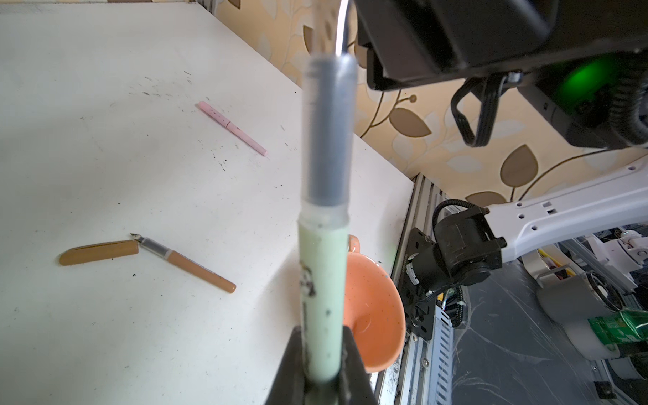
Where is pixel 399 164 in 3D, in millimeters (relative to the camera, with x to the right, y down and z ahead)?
(216, -100, 681)

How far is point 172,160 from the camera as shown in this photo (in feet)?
1.104

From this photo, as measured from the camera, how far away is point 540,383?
0.433 meters

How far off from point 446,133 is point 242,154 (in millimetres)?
485

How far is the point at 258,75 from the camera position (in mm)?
554

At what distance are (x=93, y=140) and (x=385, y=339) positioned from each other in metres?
0.427

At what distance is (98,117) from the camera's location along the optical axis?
321mm

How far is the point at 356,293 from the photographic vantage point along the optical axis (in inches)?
12.88

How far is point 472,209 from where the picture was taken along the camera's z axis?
34.4 cm

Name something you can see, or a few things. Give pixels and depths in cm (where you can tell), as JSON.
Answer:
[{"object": "pink pen", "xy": [232, 127], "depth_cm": 41.7}, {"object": "pale green pen", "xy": [322, 287]}, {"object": "tan pen", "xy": [193, 268], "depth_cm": 26.9}]

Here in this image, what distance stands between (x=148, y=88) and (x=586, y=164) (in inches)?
33.63

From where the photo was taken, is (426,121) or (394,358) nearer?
(394,358)

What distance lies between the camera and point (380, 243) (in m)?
0.442

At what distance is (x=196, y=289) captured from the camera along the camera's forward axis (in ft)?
0.870

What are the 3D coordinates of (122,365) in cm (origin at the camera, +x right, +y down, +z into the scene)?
(-17.8, 13.4, 20.8)

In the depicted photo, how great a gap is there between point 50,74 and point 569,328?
1066 millimetres

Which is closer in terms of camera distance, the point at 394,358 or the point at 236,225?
the point at 394,358

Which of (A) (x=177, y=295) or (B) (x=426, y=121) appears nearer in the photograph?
(A) (x=177, y=295)
